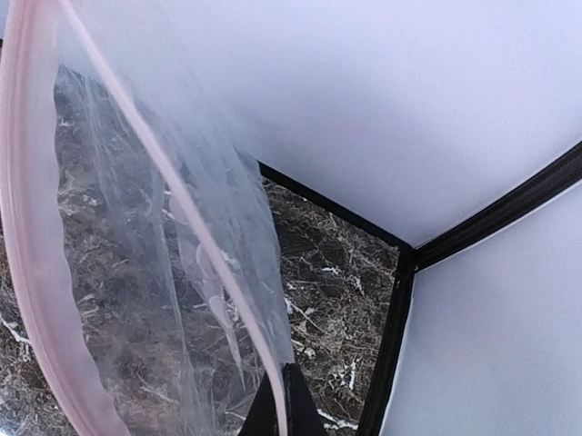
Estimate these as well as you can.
Question: Looking at this photo, what's the depth of the surface at (x=387, y=399) (cm)? Just the number.
Answer: 40.8

Question: What's the z-distance of the surface at (x=133, y=319) from the camera (cm)? Just the number.
Answer: 32.1

Question: How far away from the viewer does the surface at (x=30, y=370) sit (cm)? Just the number.
Answer: 24.5

Question: What distance is the surface at (x=261, y=133) from the camera at (cm)? Just the number.
Answer: 45.5

Question: Distance of the surface at (x=532, y=92) from the lens (cm)? Just the number.
Answer: 25.4

